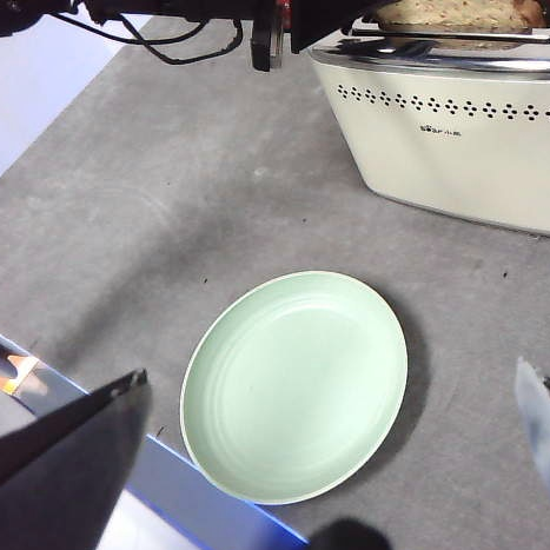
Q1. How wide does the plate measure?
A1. 19.6 cm

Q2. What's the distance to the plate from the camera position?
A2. 44.7 cm

